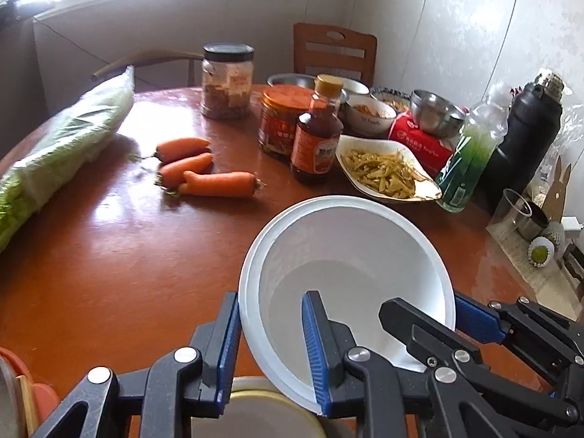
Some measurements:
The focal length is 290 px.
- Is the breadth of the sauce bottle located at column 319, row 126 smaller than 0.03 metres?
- no
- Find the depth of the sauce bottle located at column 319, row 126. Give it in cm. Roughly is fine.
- 36 centimetres
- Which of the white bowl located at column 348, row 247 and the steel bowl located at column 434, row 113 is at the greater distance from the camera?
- the steel bowl
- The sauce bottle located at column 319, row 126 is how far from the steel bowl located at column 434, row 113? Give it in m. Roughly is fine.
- 0.24 metres
